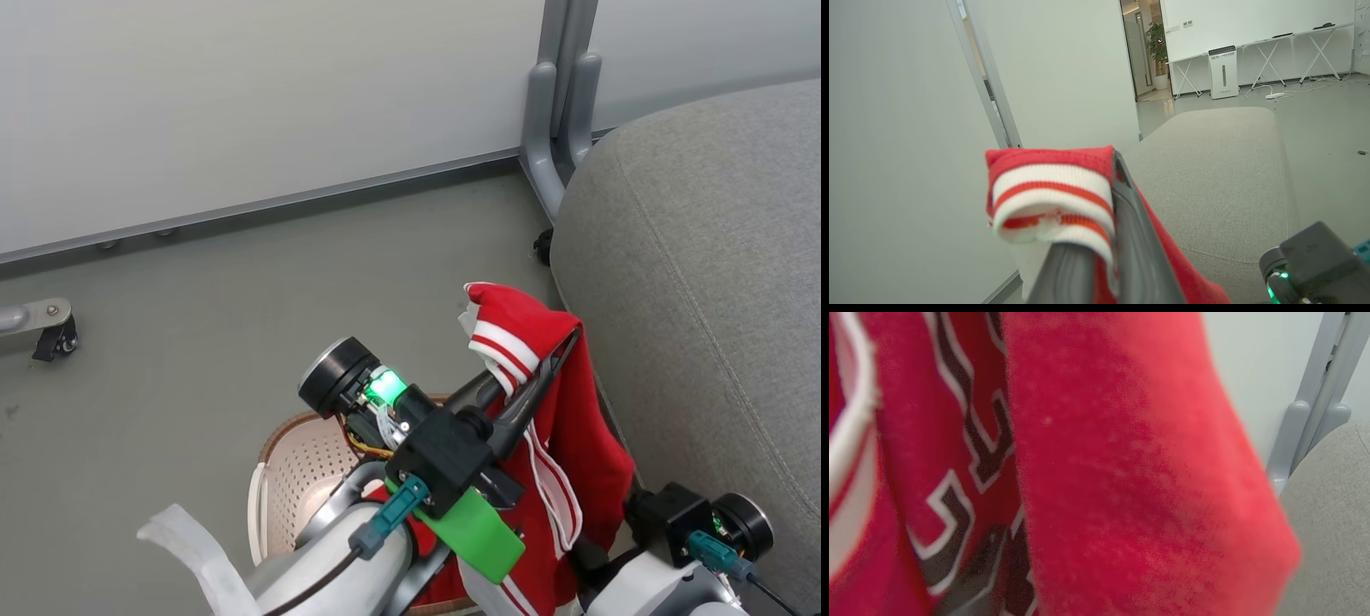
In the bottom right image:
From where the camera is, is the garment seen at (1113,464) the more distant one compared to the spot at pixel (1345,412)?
No
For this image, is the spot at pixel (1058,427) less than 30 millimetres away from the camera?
No
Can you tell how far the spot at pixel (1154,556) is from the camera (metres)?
0.060 metres
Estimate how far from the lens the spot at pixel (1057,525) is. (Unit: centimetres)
6.3 centimetres
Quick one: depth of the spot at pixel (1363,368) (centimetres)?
66.2 centimetres
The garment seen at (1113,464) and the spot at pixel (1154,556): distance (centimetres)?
1.7 centimetres
